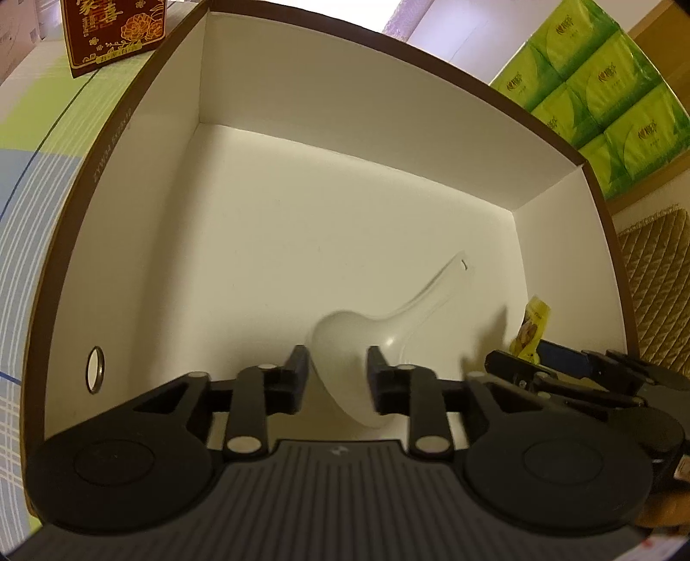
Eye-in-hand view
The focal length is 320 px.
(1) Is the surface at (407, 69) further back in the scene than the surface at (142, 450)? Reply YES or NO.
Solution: YES
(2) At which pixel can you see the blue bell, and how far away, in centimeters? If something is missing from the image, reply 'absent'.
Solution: absent
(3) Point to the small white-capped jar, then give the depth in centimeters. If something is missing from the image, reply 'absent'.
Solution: absent
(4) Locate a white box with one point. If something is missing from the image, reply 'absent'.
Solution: (302, 108)
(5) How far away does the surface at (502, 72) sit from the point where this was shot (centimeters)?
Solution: Its depth is about 37.3 cm.
